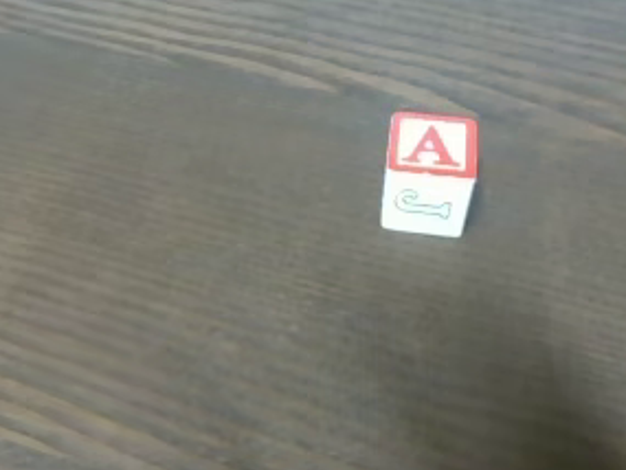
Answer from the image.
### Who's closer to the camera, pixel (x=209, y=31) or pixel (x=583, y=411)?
pixel (x=583, y=411)

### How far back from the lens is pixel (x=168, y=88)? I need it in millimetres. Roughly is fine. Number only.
315

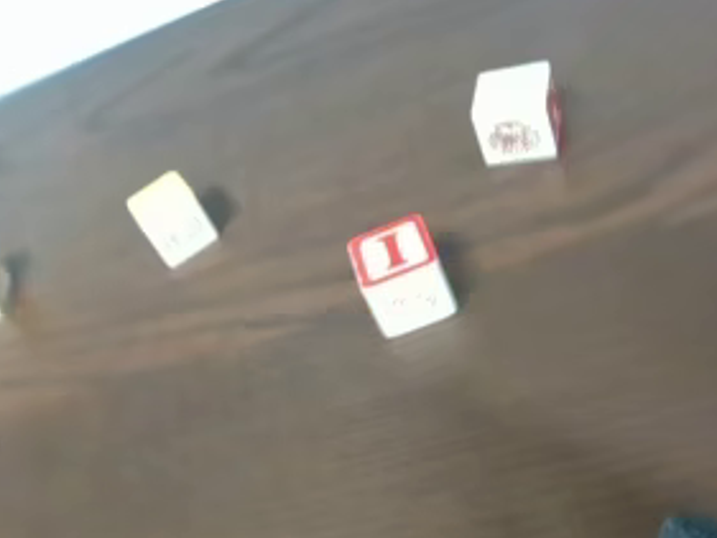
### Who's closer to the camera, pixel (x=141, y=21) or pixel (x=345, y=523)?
pixel (x=345, y=523)

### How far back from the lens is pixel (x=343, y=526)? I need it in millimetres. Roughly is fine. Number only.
280

